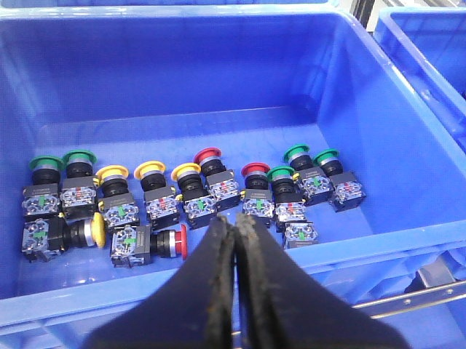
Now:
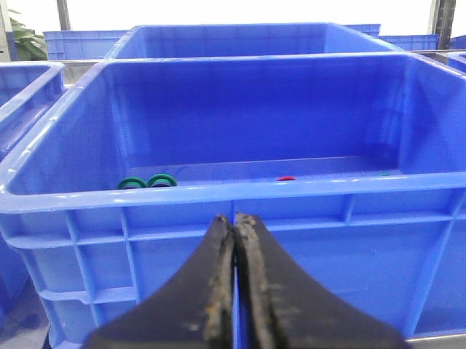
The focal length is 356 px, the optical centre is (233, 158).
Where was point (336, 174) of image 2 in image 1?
[260, 130]
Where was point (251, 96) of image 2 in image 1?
[173, 54]
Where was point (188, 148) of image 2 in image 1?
[106, 105]
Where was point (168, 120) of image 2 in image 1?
[79, 79]
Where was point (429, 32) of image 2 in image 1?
out of view
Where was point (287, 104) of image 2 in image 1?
[214, 61]
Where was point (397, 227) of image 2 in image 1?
hidden
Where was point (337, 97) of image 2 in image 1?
[265, 55]
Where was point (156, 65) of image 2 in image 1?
[55, 22]
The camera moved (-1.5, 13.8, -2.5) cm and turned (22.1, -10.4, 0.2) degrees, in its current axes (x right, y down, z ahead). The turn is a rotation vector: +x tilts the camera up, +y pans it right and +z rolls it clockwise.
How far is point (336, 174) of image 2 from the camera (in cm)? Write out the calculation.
In image 1: (260, 130)
Lens distortion: small
With the camera's turn undone = (260, 130) rotated by (-22.1, 10.4, -0.2) degrees = (330, 273)
Disparity in y = 273 - 174 = 99 px
Pixels from centre = 273 - 158 = 115 px
Depth = (focal length * move down - pixels from centre * move ahead) / disparity = (356 * 13.8 - 115 * (-2.5)) / 99 = (4912.8 - (-287.5)) / 99 = 5200.3 / 99 = 52.5 cm
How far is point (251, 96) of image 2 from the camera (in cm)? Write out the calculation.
In image 1: (173, 54)
Lens distortion: small
With the camera's turn undone = (173, 54) rotated by (-22.1, 10.4, -0.2) degrees = (240, 195)
Disparity in y = 195 - 96 = 99 px
Pixels from centre = 195 - 158 = 37 px
Depth = (focal length * move down - pixels from centre * move ahead) / disparity = (356 * 13.8 - 37 * (-2.5)) / 99 = (4912.8 - (-92.5)) / 99 = 5005.3 / 99 = 50.6 cm
